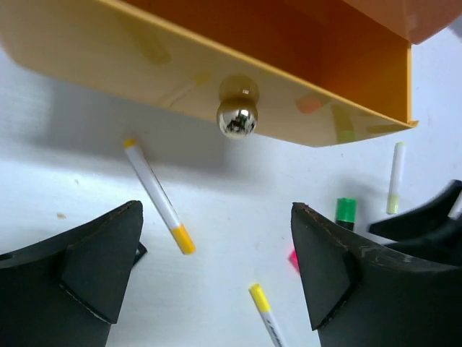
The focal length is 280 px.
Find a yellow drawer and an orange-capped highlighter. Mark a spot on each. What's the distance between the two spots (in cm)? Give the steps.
Yellow drawer: pixel (328, 70), depth: about 23.8 cm
Orange-capped highlighter: pixel (143, 170), depth: about 26.0 cm
Difference across the image: about 18.2 cm
Depth difference = 26.0 - 23.8 = 2.2 cm
Distance = sqrt(difference across the image^2 + depth difference^2) = sqrt(18.2^2 + 2.2^2) = 18.3 cm
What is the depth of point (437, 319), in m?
0.05
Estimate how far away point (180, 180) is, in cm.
28.2
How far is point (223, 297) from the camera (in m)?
0.30
